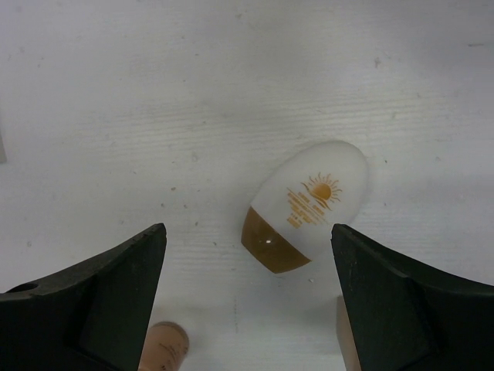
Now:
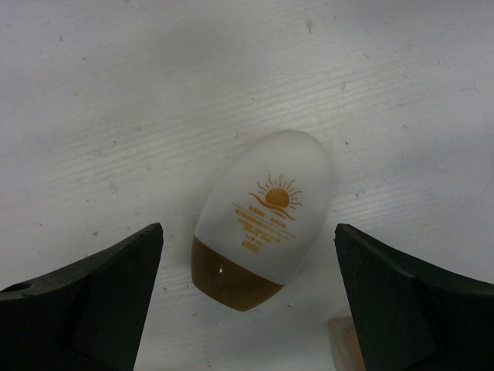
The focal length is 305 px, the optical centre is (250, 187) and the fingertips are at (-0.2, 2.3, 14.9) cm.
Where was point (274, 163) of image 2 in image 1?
[325, 164]
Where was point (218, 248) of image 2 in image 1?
[267, 219]
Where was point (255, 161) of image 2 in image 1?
[310, 160]
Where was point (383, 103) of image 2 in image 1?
[423, 136]
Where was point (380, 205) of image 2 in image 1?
[402, 217]
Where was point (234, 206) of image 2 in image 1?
[287, 190]
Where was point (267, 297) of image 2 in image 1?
[296, 267]
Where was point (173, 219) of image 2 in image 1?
[234, 190]
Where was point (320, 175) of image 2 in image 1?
[359, 182]
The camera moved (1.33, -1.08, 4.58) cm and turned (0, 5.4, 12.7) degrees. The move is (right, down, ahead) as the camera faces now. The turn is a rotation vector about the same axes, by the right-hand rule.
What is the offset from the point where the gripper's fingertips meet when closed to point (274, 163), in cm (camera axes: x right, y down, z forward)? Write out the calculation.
In image 1: (325, 164)
Lens distortion: small
With the camera's turn undone = (325, 164) rotated by (0, -5.4, -12.7) degrees = (289, 152)
Parallax in x = 289 − 274 = 15 px
Pixels from centre = 289 − 250 = 39 px
Depth = (focal length × move right − pixels from centre × move ahead) / parallax = (305 × 1.33 − 39 × 4.58) / 15 = (405.65 − 178.62) / 15 = 227.03 / 15 = 15.1 cm
Right of the camera = (x − centre x) × depth / focal length = (274 − 250) × 15.1 / 305 = 1.2 cm
Down from the camera = (y − centre y) × depth / focal length = (163 − 187) × 15.1 / 305 = -1.2 cm
Offset = (right, down, depth) − fingertips = (1.2, -1.2, 15.1) − (-0.2, 2.3, 14.9) = (1.4, -3.5, 0.2) cm
Between the fingers? no
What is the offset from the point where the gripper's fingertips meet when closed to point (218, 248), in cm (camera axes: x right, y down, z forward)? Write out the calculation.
In image 1: (267, 219)
Lens distortion: small
With the camera's turn undone = (267, 219) rotated by (0, -5.4, -12.7) degrees = (245, 218)
Parallax in y = 218 − 248 = -30 px
Pixels from centre = 218 − 187 = 31 px
Depth = (focal length × move down − pixels from centre × move ahead) / parallax = (305 × (-1.08) − 31 × 4.58) / (-30) = (-329.4 − 141.98) / (-30) = -471.38 / (-30) = 15.7 cm
Right of the camera = (x − centre x) × depth / focal length = (218 − 250) × 15.7 / 305 = -1.6 cm
Down from the camera = (y − centre y) × depth / focal length = (248 − 187) × 15.7 / 305 = 3.1 cm
Offset = (right, down, depth) − fingertips = (-1.6, 3.1, 15.7) − (-0.2, 2.3, 14.9) = (-1.4, 0.8, 0.8) cm
Between the fingers? maybe
